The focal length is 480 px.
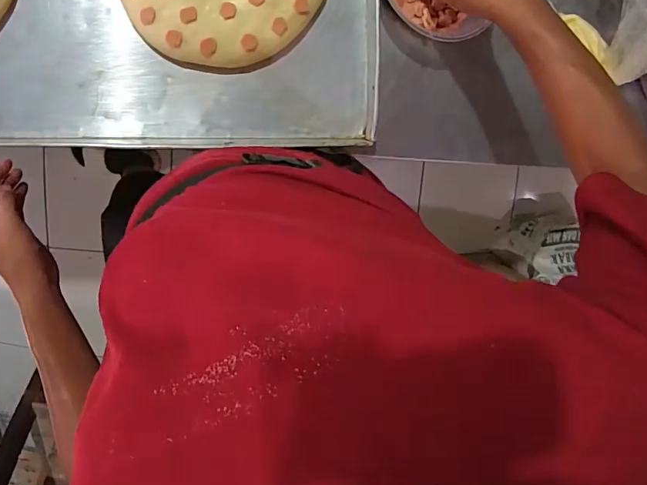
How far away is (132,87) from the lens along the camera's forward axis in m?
0.477

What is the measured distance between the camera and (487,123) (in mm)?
584

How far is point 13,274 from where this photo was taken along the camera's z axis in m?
0.390

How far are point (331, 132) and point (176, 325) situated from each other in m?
0.331

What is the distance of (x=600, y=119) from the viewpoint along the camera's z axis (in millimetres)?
362

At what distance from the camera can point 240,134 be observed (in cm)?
51.3

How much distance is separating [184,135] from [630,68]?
23.90 inches

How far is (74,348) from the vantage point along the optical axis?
426 mm

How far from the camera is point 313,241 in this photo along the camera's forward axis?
0.285 meters

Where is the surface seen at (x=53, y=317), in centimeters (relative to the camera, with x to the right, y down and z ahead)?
(-25.6, 8.4, 40.6)

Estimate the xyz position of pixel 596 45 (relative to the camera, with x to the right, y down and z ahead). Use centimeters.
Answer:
(40.9, -26.0, 56.6)

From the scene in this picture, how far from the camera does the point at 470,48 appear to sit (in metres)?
0.542

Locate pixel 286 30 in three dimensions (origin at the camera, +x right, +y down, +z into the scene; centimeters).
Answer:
(-3.7, -22.2, 46.3)

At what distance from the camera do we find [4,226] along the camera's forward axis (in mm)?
385
